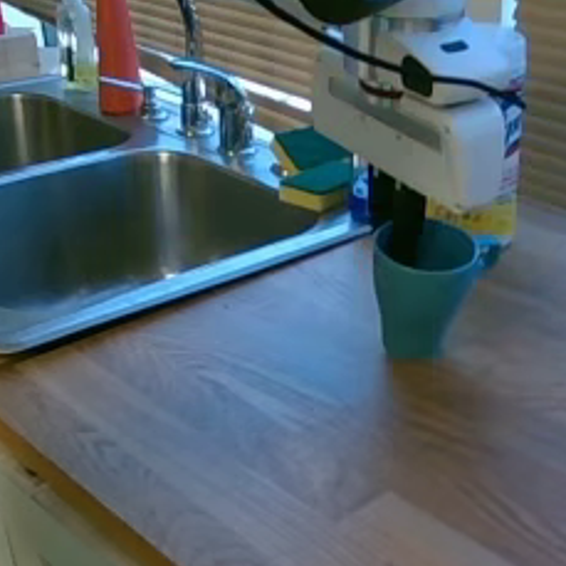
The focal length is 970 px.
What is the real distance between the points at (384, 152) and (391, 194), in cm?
3.7
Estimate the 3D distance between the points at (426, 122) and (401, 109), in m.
0.029
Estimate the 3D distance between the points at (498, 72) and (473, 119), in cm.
3.5
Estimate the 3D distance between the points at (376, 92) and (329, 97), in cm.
8.7
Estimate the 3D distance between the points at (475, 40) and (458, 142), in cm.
7.7
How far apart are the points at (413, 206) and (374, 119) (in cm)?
7.2
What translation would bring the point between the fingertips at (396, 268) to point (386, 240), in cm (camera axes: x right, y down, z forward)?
-0.8, -1.9, -2.2
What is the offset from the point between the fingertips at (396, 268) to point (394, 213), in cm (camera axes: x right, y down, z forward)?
-0.2, -3.7, -4.5
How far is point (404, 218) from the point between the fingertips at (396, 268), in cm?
6.0
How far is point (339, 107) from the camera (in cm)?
76.2
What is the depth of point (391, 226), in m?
0.773
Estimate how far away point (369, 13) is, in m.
0.593
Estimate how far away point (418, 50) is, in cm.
64.5
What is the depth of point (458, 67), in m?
0.639
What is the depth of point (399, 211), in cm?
75.7
